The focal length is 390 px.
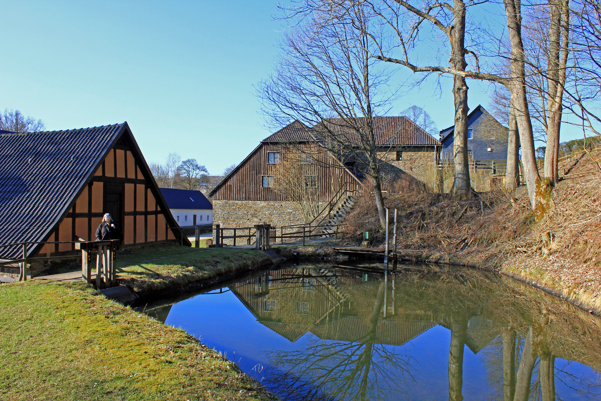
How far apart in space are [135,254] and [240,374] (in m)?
8.67

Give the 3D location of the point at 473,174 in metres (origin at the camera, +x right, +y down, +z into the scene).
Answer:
(9.47, -1.43, 21.41)

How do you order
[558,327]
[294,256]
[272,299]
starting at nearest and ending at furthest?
[558,327], [272,299], [294,256]

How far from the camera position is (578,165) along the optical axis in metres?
13.4

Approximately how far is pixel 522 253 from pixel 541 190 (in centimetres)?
225

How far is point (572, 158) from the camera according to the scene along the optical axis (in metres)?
14.2

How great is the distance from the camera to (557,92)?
37.7 ft

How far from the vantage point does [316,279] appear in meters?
13.7

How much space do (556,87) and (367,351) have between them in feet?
29.3

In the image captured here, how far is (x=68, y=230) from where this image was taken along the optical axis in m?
10.1

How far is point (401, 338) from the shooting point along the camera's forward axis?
783 cm

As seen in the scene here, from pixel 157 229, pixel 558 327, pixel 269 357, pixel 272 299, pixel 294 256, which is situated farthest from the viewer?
pixel 294 256

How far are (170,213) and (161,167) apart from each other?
61262mm

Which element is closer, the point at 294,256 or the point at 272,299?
the point at 272,299

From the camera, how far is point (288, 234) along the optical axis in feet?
62.5

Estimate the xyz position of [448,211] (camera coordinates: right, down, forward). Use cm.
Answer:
(676, 52, 1784)

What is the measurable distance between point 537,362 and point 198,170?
58628mm

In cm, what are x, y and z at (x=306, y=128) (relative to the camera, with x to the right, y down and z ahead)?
(26, -322, 1758)

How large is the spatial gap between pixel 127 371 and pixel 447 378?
14.7 ft

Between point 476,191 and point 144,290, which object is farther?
point 476,191

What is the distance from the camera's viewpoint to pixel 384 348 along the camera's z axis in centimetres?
726

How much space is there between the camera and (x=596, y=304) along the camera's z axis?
8.23 meters
